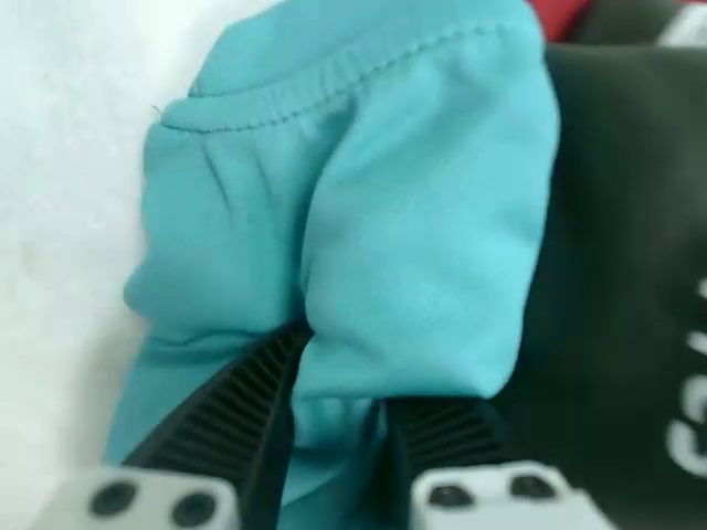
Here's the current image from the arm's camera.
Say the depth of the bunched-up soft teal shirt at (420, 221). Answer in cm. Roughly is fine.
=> 11 cm.
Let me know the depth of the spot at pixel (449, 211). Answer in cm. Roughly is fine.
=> 11 cm.
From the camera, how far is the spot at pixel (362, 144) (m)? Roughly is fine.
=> 0.11 m.
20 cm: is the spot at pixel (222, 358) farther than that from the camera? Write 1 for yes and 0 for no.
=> 0
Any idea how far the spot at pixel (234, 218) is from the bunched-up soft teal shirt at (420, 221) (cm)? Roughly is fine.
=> 5 cm.
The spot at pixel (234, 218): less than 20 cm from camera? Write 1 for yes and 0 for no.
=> 1
